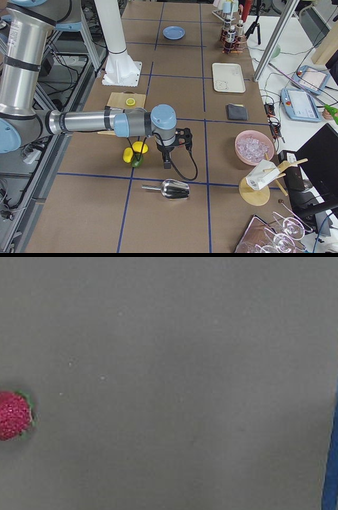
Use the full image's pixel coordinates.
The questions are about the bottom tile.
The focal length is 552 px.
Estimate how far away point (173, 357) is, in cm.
35.9
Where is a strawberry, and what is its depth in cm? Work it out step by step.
Pixel: (6, 413)
Opposite edges: (6, 389), (6, 440)
Apparent span = 440 - 389 = 51 px
Physical span ~ 3.1 cm
Depth = focal length * physical span / apparent span = 552 * 3.1 / 51 = 33.6 cm
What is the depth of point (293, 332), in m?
0.356
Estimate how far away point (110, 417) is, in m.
0.360
